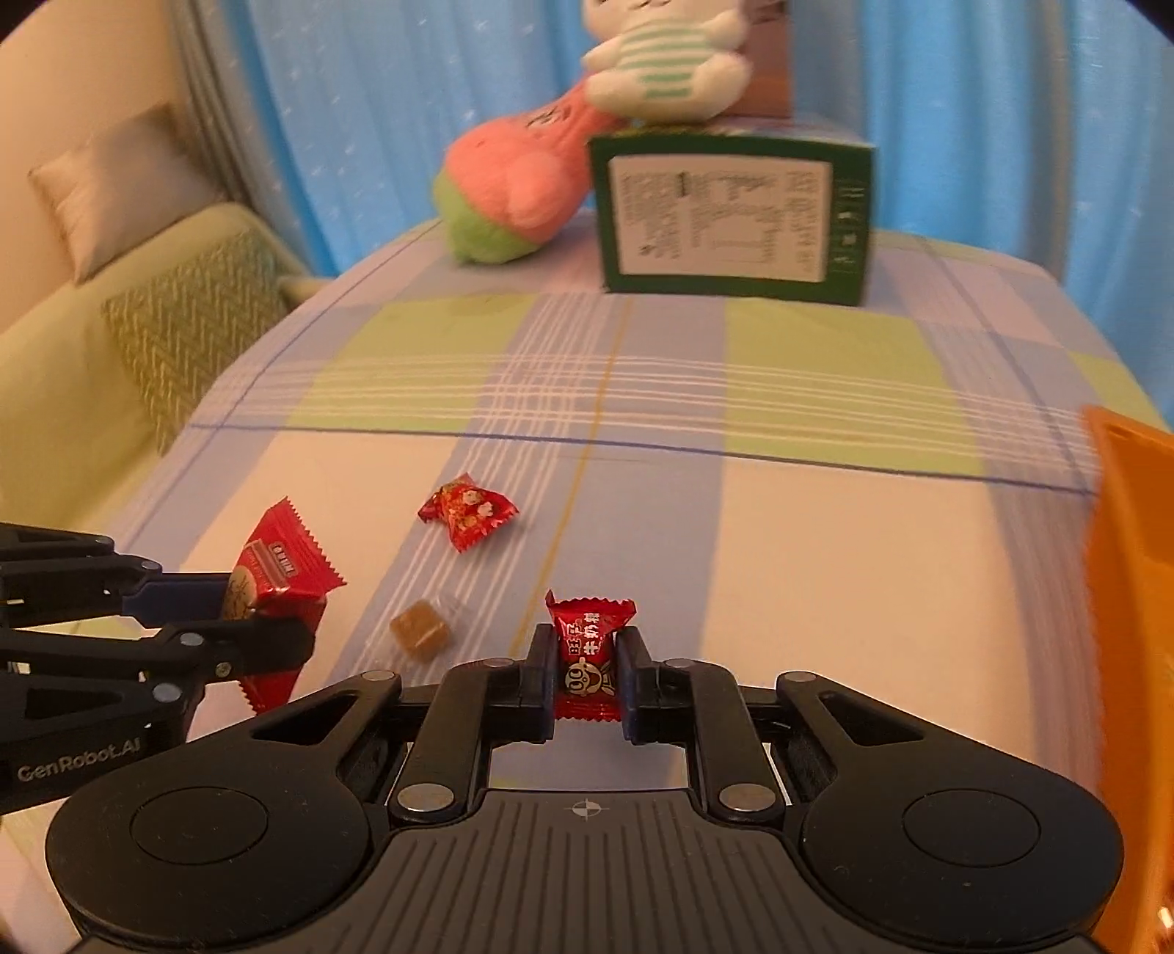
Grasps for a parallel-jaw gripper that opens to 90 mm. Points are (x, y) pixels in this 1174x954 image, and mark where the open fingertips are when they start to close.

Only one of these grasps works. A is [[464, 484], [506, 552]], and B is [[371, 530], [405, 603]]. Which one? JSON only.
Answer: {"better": "A", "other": "misses"}

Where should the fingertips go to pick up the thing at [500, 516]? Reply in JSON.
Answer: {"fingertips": [[424, 555], [511, 485]]}

